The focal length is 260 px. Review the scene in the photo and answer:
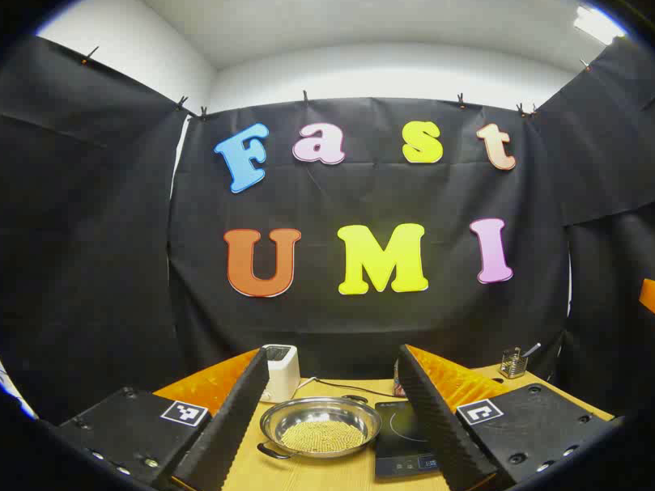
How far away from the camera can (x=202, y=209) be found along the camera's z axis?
104.2 centimetres

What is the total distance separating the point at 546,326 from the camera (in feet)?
2.36

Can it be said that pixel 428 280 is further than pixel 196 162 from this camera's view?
No

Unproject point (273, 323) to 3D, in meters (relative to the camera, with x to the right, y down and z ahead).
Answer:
(-0.211, 0.344, 0.944)

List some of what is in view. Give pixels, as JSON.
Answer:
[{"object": "wooden table", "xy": [299, 485]}, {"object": "induction cooktop", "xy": [406, 438]}]

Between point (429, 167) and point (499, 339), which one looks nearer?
point (499, 339)

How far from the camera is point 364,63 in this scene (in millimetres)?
1700

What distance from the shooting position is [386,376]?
86.3 centimetres

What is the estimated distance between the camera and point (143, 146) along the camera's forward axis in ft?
2.85

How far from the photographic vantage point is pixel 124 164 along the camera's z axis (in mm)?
780

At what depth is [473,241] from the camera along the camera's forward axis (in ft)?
3.00

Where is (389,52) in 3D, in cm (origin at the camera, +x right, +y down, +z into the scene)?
(55.2, -205.8, 172.3)

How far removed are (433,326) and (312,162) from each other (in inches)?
35.73

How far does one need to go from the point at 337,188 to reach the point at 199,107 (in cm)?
111.6

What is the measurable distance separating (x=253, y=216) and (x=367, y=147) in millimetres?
598

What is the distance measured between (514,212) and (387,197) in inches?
22.26

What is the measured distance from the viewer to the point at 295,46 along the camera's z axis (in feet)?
6.04
